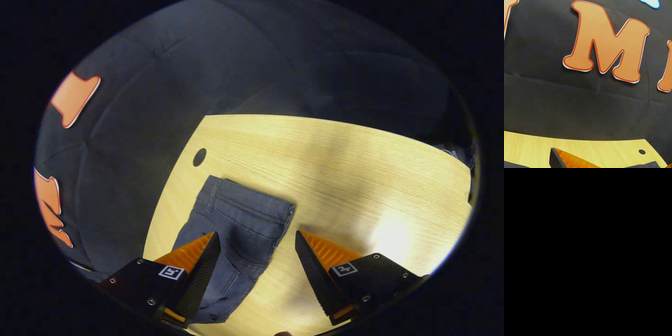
How far from the camera would you say the table seen at (606, 153) is?
a. 66.1 centimetres b. 41.6 centimetres
a
quick q: point (537, 167) farther from cam than point (520, 132)?
a. Yes b. No
b
What's the distance from my viewpoint to point (514, 76)?
a. 49.4 centimetres b. 84.2 centimetres
a
What is the depth value of point (592, 132)?
a. 69.7 centimetres b. 32.3 centimetres c. 150.4 centimetres
a
Looking at this photo, what's the depth of point (622, 26)?
a. 12.5 centimetres b. 52.7 centimetres c. 25.6 centimetres
b
Which one is less deep in the scene, point (565, 87) or point (521, 32)?
a. point (565, 87) b. point (521, 32)
b
How far is it from point (592, 132) over to the table seen at (606, 153)?
a. 24.0 centimetres b. 15.9 centimetres c. 36.3 centimetres d. 54.8 centimetres
b
Point (514, 76) and point (537, 167): distance?
a. 23.5 centimetres b. 42.9 centimetres c. 143.1 centimetres d. 78.3 centimetres
b
